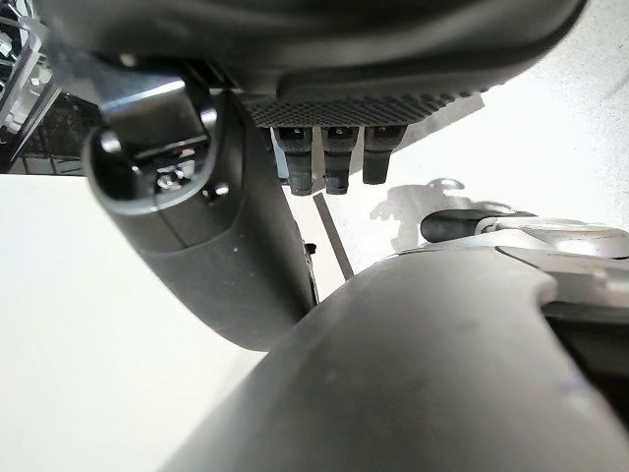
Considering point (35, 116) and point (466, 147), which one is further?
point (466, 147)

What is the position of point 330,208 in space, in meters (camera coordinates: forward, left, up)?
(0.764, -0.048, 0.096)

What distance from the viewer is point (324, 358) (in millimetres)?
63

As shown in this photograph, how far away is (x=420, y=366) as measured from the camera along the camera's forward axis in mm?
56

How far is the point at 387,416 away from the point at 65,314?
0.960 feet

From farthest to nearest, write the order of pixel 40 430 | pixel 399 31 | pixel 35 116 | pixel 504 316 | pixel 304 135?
1. pixel 35 116
2. pixel 40 430
3. pixel 304 135
4. pixel 504 316
5. pixel 399 31

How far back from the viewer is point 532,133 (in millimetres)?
501

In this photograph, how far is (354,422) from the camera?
4.9 cm

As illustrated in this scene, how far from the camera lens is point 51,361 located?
22.5 cm

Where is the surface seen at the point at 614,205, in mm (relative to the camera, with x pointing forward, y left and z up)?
(463, -477, 65)

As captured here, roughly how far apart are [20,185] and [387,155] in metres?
0.31

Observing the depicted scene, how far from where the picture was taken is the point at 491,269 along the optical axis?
8.6 centimetres

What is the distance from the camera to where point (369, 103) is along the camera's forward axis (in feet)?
0.21

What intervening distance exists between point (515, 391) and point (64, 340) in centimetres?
30.2

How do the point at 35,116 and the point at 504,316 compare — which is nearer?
the point at 504,316

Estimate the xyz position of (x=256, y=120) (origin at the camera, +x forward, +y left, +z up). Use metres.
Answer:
(0.075, 0.014, 0.032)

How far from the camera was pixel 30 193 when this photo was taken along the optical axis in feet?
0.86

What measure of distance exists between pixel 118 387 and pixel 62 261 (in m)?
0.12

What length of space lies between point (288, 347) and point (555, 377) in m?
0.05

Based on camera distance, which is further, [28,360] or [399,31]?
[28,360]

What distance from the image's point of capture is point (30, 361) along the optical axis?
0.706 feet

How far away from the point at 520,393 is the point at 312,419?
35mm

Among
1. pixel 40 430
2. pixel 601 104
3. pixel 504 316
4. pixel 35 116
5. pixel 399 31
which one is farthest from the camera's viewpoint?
pixel 601 104
